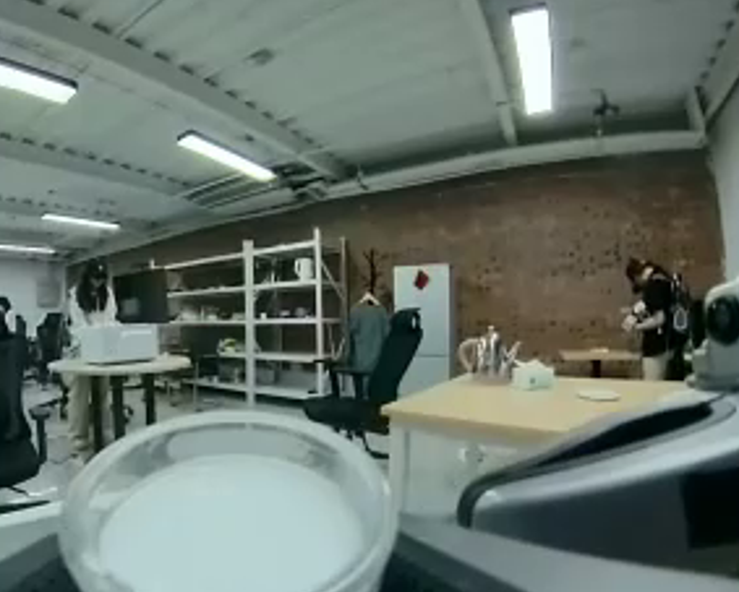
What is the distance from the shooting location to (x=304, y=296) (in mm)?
3508

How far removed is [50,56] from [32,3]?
367 millimetres

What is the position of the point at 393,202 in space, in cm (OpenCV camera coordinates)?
(21.1, -78.5, 338.2)

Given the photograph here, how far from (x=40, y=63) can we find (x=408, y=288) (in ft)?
8.542

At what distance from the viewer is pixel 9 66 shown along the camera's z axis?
1.050 m

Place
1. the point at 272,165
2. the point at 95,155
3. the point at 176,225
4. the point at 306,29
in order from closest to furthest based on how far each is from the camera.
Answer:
the point at 306,29, the point at 95,155, the point at 272,165, the point at 176,225

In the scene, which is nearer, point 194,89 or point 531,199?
point 194,89

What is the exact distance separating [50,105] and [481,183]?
3071 mm

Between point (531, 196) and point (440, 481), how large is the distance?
2152 mm

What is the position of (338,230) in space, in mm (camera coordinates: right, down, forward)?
(-264, -584, 3540)

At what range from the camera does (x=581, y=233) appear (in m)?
2.868

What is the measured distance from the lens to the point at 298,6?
1537mm

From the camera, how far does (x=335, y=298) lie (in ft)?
11.341

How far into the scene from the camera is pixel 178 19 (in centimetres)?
143.8

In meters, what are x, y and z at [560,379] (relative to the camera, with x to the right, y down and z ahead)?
(0.617, 0.253, 1.273)

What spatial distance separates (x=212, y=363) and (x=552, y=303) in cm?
293.6

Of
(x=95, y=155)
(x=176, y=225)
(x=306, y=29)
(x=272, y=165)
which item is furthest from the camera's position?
(x=176, y=225)

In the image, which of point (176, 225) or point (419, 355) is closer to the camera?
point (419, 355)

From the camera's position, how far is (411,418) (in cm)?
86.7

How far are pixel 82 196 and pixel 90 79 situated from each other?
86.05 inches

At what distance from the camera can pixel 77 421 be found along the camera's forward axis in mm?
1688

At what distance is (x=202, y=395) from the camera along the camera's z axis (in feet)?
11.494
